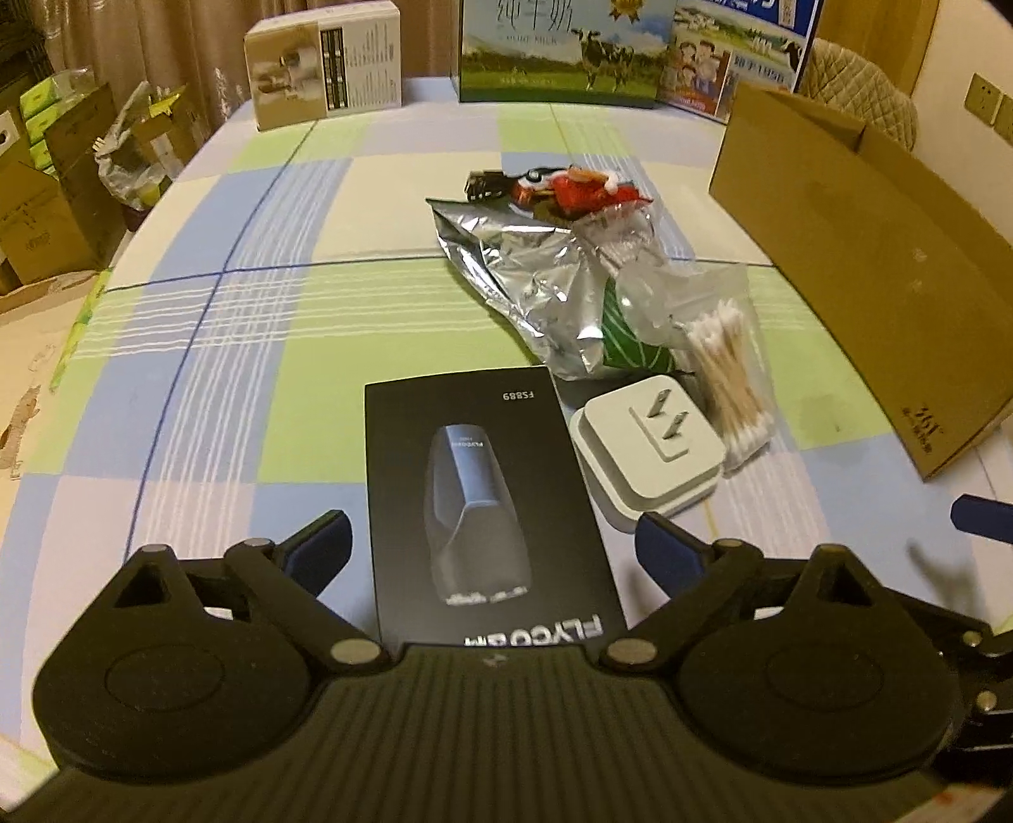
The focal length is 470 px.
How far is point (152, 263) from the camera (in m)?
0.305
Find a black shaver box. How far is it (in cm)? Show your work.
Position in the image: (483, 530)
Edge pixels: (370, 525), (590, 506)
Span in the image = √((590 − 370)² + (525 − 506)²) = 221 px
Real span ≈ 7.6 cm
Distance = focal length × real span / span in the image = 470 × 7.6 / 221 = 16.2 cm
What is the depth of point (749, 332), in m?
0.214
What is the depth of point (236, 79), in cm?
105.6
